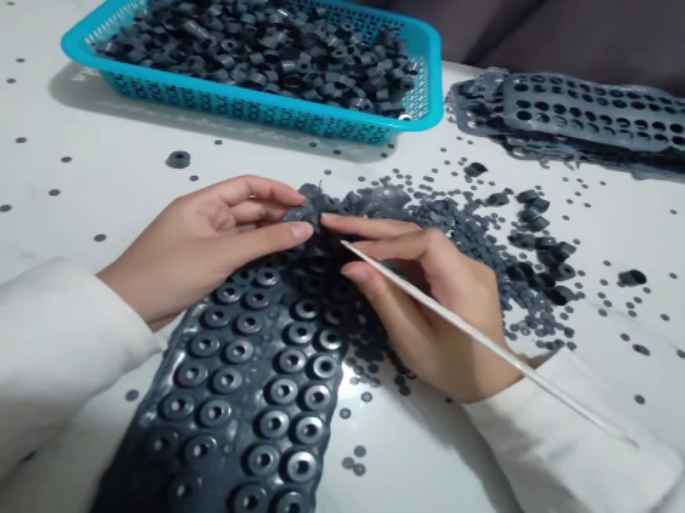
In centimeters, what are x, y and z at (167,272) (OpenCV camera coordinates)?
(-8.3, 0.8, 22.7)

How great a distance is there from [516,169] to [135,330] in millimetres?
338

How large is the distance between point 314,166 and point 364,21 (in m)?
0.217

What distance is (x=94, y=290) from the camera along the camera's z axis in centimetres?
21.1

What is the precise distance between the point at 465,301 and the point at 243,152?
21.6 cm

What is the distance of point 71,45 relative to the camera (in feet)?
0.856

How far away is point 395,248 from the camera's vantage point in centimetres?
22.4

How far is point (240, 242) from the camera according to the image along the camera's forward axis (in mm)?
234

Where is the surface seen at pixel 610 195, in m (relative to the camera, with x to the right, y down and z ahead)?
(0.248, -0.074, 0.409)

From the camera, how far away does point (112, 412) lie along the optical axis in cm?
25.1

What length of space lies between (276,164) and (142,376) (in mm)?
189

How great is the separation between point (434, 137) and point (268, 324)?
251 mm

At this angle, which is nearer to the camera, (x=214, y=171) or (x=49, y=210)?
(x=49, y=210)

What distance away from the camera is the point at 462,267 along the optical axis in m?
0.220

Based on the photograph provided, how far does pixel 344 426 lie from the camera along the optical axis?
0.277m

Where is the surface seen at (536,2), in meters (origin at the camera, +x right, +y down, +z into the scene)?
(0.190, -0.318, 0.355)

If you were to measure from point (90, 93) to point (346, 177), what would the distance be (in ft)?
0.726

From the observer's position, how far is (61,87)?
0.315 meters

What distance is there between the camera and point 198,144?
0.325 m
